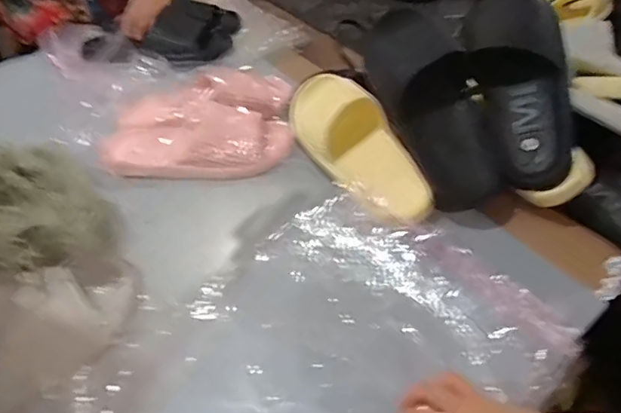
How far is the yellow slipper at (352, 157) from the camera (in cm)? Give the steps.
Edges: (300, 84), (429, 214)
True size across the view ≈ 22.6 cm
Size in pixels = √((429 - 300)² + (214 - 84)²) = 183 px
Focal length ≈ 520 px
Depth = focal length × true size / size in pixels = 520 × 22.6 / 183 = 64.2 cm
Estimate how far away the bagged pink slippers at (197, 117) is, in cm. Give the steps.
Edges: (103, 142), (294, 142)
True size across the view ≈ 26.4 cm
Size in pixels = 294 - 103 = 191 px
Depth = focal length × true size / size in pixels = 520 × 26.4 / 191 = 71.9 cm
